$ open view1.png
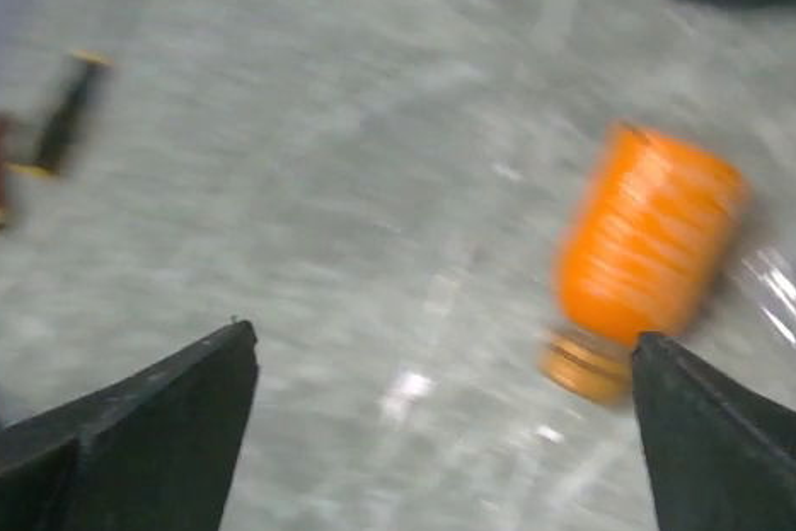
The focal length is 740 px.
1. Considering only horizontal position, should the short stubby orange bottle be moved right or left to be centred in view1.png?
Left.
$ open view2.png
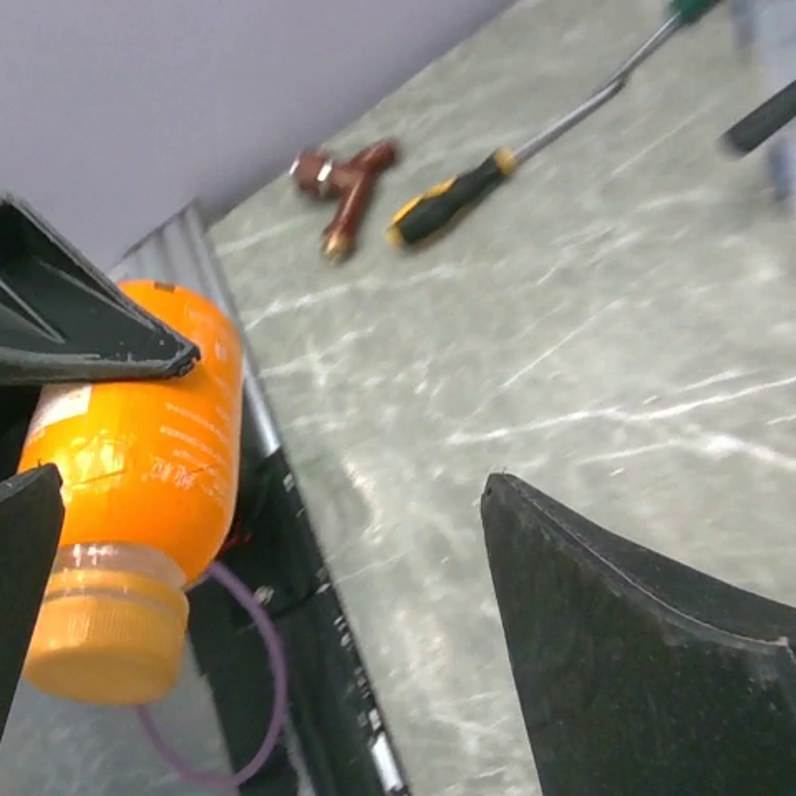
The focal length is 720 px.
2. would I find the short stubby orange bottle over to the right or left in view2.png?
Left.
